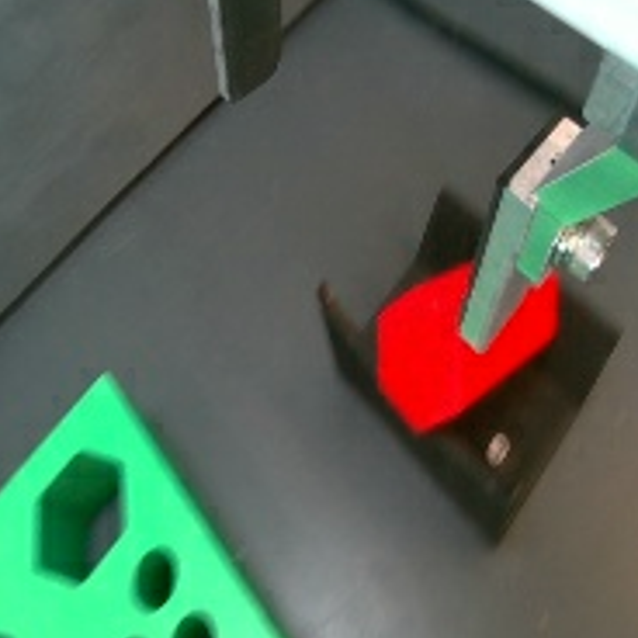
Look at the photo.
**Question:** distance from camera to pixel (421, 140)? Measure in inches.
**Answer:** Its depth is about 16 in.

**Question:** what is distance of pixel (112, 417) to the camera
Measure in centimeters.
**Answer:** 30 cm.

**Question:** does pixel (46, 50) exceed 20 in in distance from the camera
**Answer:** nope

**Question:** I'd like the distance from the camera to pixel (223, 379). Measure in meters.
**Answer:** Roughly 0.36 m from the viewpoint.

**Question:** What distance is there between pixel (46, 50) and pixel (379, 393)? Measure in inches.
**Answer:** roughly 12 in

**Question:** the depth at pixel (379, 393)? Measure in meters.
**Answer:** That's 0.29 m.

